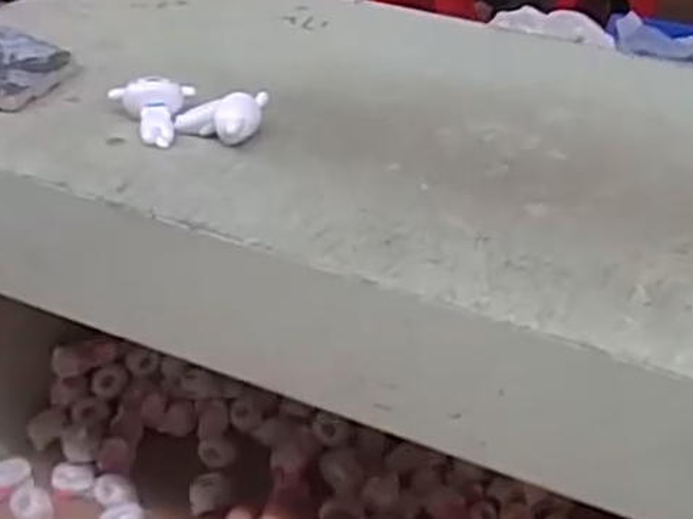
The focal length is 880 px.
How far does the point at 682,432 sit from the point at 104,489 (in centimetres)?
38.4

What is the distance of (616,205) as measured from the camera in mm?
334

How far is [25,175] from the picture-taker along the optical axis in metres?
0.332

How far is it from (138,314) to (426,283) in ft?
0.360

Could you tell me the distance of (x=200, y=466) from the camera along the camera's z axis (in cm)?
57.8

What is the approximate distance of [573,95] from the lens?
16.99 inches

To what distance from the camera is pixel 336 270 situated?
0.957 feet

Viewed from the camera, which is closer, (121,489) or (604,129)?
(604,129)

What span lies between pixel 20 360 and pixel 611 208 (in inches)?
15.82

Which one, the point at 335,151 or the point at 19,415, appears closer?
the point at 335,151

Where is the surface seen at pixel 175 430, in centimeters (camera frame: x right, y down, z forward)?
(-11.5, 11.5, 59.6)

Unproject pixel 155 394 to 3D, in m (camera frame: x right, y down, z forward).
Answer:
(-0.130, 0.092, 0.603)

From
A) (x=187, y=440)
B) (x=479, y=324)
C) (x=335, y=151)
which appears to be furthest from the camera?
(x=187, y=440)

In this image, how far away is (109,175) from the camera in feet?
1.098

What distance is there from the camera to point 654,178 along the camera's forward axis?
0.354 m

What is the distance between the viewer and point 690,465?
0.878 ft

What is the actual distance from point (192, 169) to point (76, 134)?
0.057 m

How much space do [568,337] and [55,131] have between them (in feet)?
0.730

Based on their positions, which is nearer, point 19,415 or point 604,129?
point 604,129

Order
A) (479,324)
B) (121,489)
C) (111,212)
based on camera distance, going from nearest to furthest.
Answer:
(479,324), (111,212), (121,489)

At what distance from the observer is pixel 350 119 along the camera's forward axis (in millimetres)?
389

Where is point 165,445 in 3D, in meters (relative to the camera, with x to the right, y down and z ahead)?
(-0.120, 0.124, 0.591)
